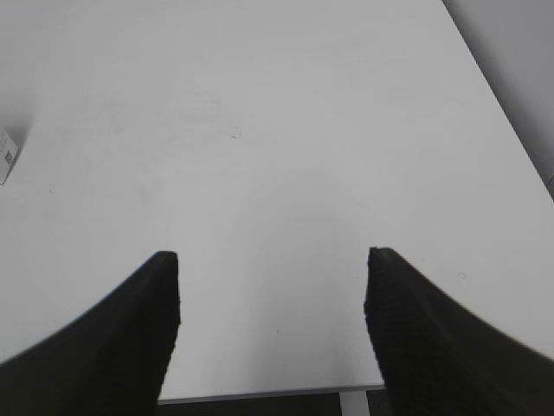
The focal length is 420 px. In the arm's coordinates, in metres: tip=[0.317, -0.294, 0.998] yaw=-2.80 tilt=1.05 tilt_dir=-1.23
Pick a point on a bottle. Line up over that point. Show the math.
Bottle: pixel (7, 155)
Spot straight below the gripper: below the picture
Gap right in the picture ≈ -0.267 m
Gap up in the picture ≈ 0.245 m
Picture right, in the arm's axes = (cos(yaw), sin(yaw)) = (cos(-2.80), sin(-2.80)) = (-0.942, -0.335)
Picture up, in the arm's axes = (-sin(yaw), cos(yaw)) = (0.335, -0.942)
Move = gap right × picture right + gap up × picture up = -0.267 × (-0.942, -0.335) + 0.245 × (0.335, -0.942) = (0.334, -0.141) m
Target = tip + move = (0.317, -0.294) + (0.334, -0.141) = (0.651, -0.435) m
Length of the move = √(0.334² + (-0.141)²) = 0.363 m
Lined up before the move (within 0.02 m)? 0.363 ≥ 0.02, so no
